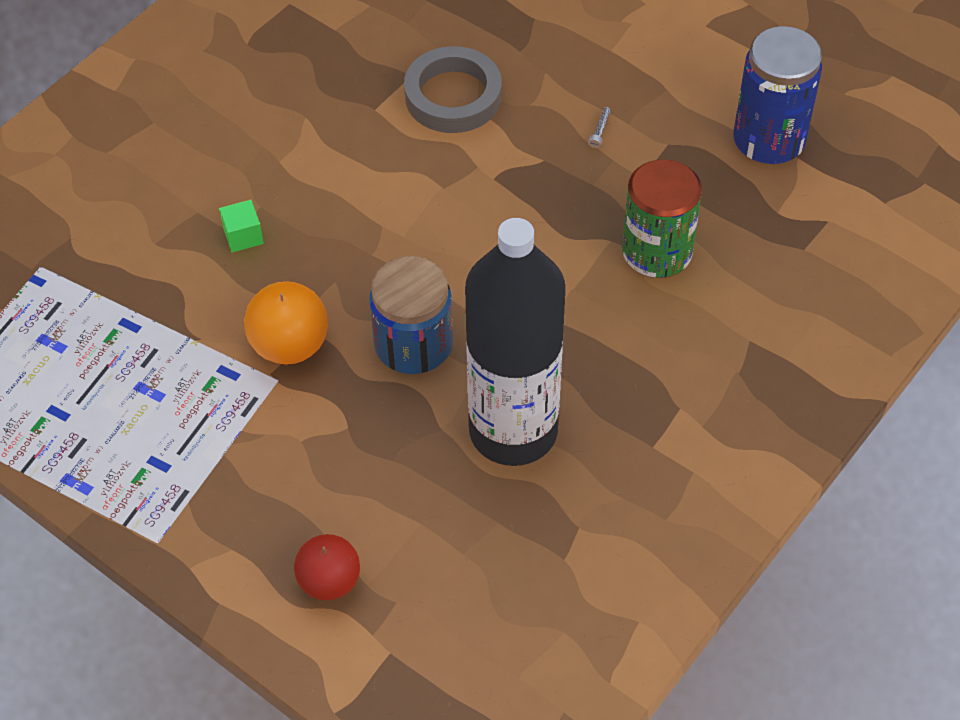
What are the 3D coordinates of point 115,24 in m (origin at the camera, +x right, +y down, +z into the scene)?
(-0.646, -0.595, 3.098)

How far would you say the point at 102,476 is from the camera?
66.68 inches

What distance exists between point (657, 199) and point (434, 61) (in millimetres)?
365

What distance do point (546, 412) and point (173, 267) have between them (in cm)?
45.6

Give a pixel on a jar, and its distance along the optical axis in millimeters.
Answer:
(777,95), 1810 millimeters

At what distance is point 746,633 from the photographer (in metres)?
2.432

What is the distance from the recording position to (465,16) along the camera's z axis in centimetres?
203.5

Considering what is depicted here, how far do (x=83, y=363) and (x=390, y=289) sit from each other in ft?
1.087

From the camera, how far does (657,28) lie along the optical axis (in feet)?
6.633

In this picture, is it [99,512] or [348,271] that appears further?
[348,271]

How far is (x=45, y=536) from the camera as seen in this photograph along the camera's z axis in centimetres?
252.6

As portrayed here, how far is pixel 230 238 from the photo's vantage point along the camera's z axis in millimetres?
1825

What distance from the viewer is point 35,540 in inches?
99.32

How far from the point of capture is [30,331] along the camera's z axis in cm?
179.0

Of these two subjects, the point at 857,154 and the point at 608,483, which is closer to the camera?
the point at 608,483

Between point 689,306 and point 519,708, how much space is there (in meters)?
0.475

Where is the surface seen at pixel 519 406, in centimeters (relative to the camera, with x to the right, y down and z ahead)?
(3.6, 4.3, 160.8)
